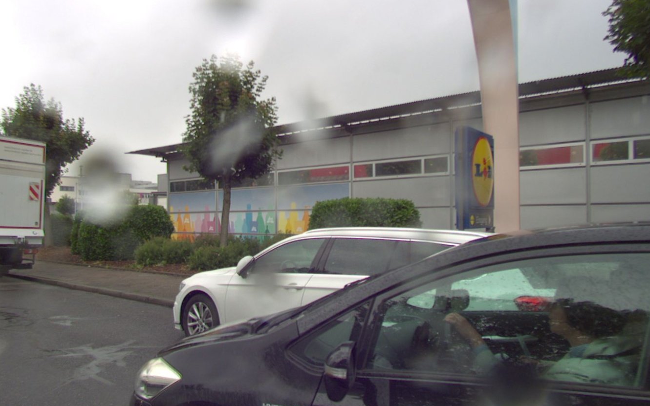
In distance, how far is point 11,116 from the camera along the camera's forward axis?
20.6m

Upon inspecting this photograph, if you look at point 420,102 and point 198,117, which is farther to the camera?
point 420,102

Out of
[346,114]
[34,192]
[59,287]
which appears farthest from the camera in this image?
[346,114]

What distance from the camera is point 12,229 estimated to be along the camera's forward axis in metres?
11.7

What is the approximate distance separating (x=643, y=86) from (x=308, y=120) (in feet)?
31.6

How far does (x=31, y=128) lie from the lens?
20.0m

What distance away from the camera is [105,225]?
632 inches

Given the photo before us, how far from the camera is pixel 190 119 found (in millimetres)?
14440

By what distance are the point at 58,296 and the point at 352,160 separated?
37.8 feet

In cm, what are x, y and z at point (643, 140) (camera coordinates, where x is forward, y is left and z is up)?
(1359, -805, 153)

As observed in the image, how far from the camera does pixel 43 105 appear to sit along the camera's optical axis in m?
21.2

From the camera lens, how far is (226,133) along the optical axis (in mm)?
13389

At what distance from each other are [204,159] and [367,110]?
18.7ft

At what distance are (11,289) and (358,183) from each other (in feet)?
38.7

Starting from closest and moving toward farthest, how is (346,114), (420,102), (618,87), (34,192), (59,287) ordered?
(59,287) → (34,192) → (618,87) → (420,102) → (346,114)

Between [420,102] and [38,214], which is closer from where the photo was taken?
[38,214]

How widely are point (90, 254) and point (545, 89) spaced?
49.7ft

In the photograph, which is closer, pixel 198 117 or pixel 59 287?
pixel 59 287

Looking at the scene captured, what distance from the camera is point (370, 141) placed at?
1803cm

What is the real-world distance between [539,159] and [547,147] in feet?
1.16

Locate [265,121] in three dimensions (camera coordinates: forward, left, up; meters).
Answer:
(14.50, 1.79, 2.35)

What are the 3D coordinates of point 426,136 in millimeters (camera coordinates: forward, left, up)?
(16896, -3326, 2182)

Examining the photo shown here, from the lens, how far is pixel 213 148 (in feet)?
46.3
